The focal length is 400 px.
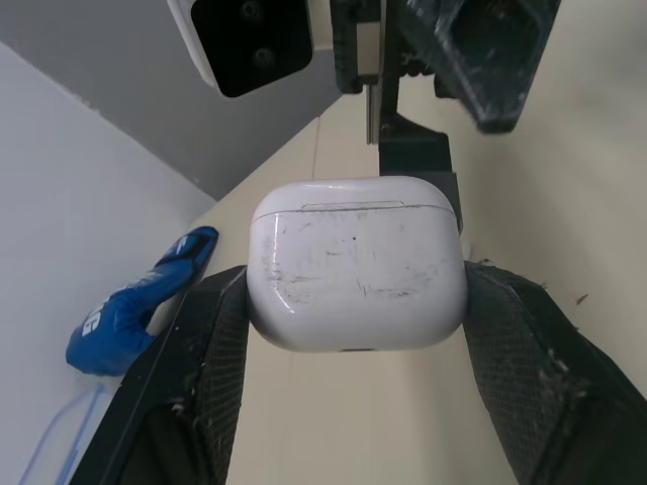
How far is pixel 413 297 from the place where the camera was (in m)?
0.084

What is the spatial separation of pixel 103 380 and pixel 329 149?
17.07 inches

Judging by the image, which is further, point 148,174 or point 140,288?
point 148,174

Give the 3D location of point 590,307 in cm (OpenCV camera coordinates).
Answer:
(13.2, 3.1, 19.5)

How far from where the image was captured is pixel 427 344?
0.090 m

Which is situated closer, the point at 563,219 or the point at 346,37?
the point at 346,37

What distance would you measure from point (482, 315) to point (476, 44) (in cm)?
5.3

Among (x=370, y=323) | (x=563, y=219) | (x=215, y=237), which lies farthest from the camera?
(x=215, y=237)

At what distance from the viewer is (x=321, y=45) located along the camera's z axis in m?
0.142

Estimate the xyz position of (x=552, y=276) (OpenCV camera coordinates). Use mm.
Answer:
(126, 18, 218)

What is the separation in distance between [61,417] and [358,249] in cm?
58.0

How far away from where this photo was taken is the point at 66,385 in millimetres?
540

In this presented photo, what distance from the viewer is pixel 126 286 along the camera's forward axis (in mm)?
512

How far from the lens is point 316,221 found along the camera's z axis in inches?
3.68

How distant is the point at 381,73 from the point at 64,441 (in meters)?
0.543

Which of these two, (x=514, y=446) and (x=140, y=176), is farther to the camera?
(x=140, y=176)

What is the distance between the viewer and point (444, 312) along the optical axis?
0.086 metres

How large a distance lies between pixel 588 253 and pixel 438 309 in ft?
0.558

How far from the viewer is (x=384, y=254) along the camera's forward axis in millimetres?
89

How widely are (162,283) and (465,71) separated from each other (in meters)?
0.548

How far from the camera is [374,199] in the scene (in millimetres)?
96

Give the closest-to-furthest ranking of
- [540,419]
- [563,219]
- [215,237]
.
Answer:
[540,419] → [563,219] → [215,237]

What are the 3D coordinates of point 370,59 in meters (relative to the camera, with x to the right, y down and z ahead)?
(0.016, -0.062, 0.134)
